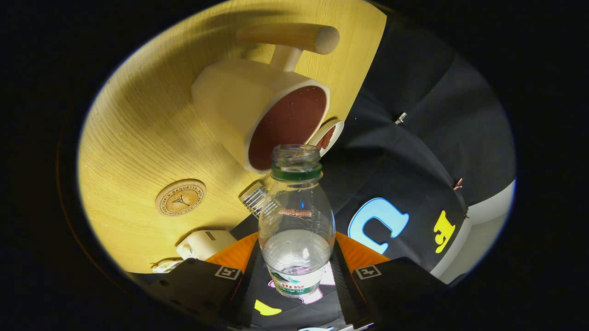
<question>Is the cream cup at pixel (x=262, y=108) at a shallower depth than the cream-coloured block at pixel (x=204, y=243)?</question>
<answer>yes</answer>
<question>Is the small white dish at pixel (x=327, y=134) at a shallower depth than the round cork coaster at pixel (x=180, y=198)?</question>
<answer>no</answer>
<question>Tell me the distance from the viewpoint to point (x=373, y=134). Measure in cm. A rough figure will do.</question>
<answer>Looks like 87 centimetres.</answer>
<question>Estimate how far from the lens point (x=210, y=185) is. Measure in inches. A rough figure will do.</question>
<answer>The depth is 10 inches.</answer>
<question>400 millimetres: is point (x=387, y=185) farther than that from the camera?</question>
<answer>yes</answer>
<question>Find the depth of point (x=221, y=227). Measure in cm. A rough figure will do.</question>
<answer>Somewhere near 42 centimetres.</answer>
